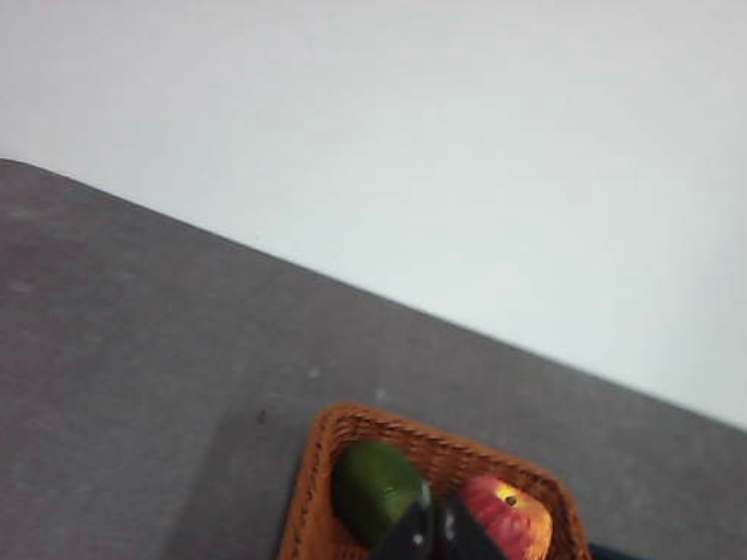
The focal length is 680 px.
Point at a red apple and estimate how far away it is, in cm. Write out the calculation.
Position in the image: (517, 521)
Edge pixels: (479, 475), (544, 555)
Span in the image = sqrt((544 - 479)**2 + (555 - 475)**2) = 103 px
True span ~ 6.4 cm
Distance = focal length * true span / span in the image = 680 * 6.4 / 103 = 42.3 cm
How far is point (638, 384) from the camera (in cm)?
85.2
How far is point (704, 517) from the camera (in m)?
0.67
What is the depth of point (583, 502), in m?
0.61
